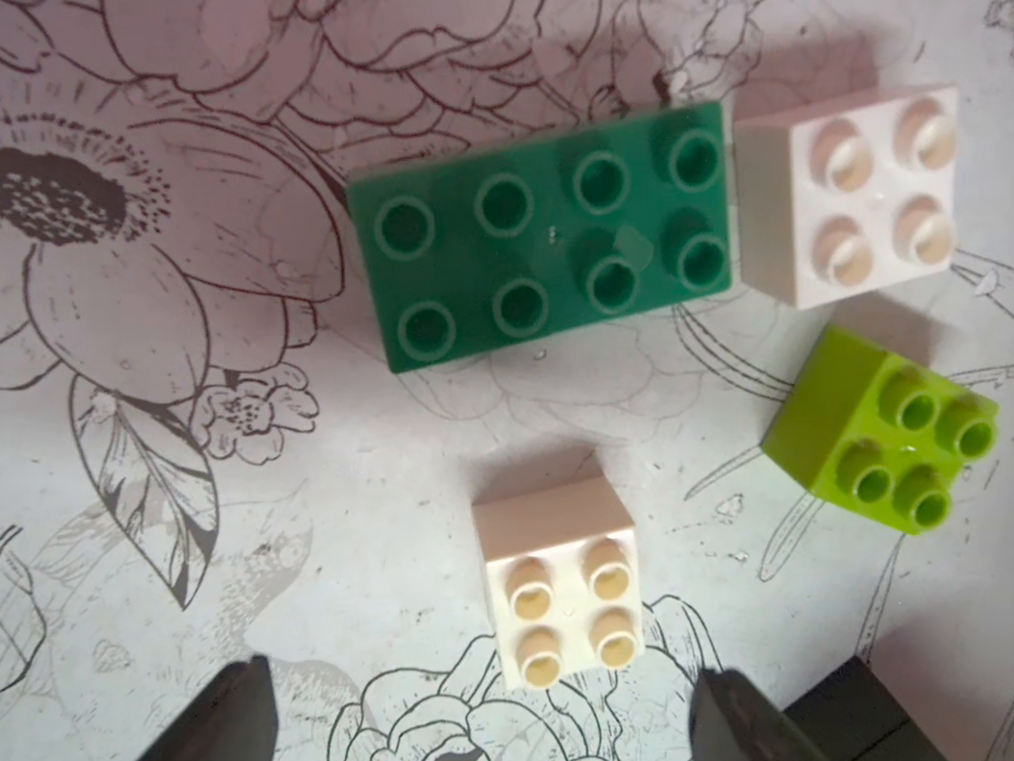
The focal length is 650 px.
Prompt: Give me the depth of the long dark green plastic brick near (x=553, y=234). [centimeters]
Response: Around 10.9 cm.

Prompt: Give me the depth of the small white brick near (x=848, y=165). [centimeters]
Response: Around 11.2 cm.

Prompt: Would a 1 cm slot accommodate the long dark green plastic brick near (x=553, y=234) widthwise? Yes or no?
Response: No.

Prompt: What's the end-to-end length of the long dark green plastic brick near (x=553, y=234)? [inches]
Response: Around 2.5 in.

